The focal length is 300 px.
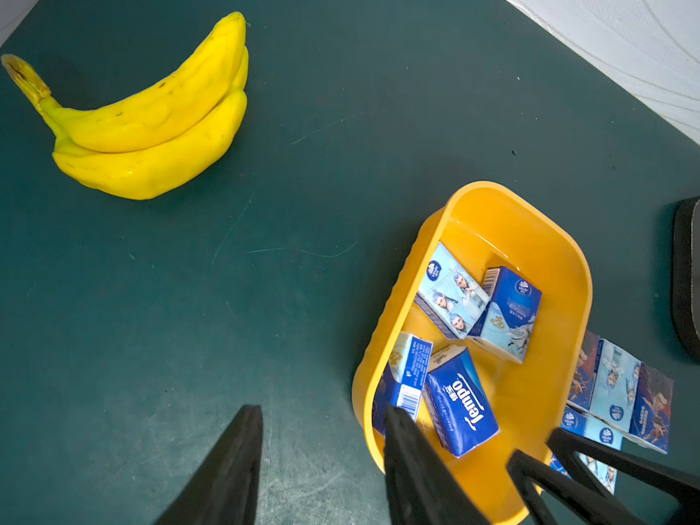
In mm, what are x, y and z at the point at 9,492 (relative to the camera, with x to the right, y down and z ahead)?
(-241, 153, 195)

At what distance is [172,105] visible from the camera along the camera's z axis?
20.1 cm

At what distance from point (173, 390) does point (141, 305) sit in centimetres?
7.0

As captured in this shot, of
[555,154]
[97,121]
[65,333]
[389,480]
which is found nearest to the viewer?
[389,480]

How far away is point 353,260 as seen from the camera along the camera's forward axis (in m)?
0.29

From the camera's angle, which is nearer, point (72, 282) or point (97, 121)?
point (97, 121)

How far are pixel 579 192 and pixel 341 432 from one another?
1.266ft

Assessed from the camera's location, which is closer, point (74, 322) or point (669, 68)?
point (74, 322)

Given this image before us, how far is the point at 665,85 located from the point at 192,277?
645 millimetres

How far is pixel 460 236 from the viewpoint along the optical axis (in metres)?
0.33

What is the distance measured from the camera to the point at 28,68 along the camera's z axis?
187 millimetres

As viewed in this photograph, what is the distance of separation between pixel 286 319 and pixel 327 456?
11.6cm

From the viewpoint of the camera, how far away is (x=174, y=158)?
0.21 meters

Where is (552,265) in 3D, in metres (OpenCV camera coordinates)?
(0.198, 0.002, 0.317)

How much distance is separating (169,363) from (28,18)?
0.30m

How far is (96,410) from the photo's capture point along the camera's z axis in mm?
216

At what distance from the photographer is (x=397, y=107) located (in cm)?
33.2

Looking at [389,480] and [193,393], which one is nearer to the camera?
[389,480]

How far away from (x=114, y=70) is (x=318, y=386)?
0.32 meters

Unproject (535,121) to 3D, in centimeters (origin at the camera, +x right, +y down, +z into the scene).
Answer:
(22.7, -16.3, 39.0)

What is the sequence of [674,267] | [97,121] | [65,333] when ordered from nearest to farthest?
[97,121], [65,333], [674,267]

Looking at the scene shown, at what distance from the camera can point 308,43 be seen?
30.9 cm

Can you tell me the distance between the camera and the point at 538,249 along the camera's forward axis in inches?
12.49
